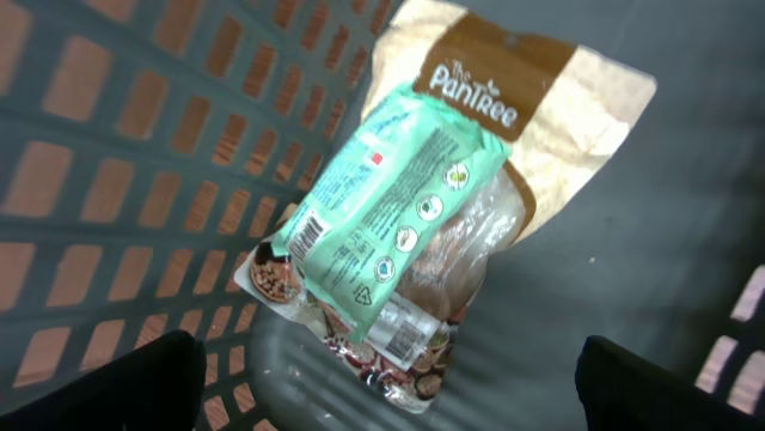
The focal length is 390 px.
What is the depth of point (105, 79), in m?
0.135
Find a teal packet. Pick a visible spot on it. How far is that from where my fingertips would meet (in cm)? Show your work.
Where the fingertips would meet: pixel (379, 354), depth ≈ 9.5 cm
Teal packet: pixel (421, 156), depth ≈ 19.4 cm
Ahead = object depth - fingertip depth = 19.4 - 9.5 = 9.9 cm
Right of the fingertips ≈ 2.0 cm
Down from the fingertips ≈ -6.4 cm
Total distance = √(ahead² + right² + down²) = √(9.9² + 2.0² + (-6.4)²) = 12.0 cm
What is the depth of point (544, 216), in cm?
21.2
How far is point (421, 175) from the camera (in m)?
0.191
